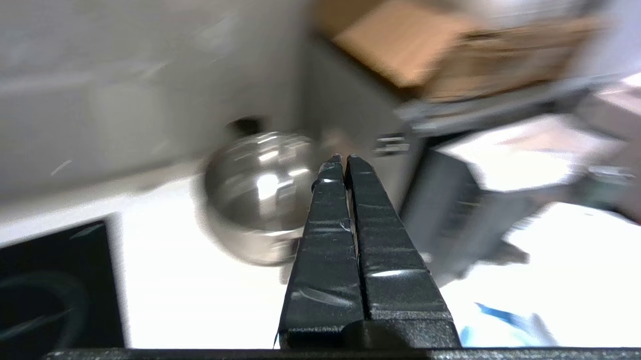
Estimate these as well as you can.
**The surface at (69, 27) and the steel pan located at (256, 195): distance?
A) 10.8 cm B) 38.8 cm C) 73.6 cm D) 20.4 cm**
B)

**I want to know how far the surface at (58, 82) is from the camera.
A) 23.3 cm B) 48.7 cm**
B)

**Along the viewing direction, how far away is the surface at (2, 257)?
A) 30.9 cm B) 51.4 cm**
B)

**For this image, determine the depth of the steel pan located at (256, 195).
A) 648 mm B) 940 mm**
A)

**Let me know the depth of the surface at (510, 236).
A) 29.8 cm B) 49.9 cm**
B)

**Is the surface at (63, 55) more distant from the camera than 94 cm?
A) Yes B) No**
B)

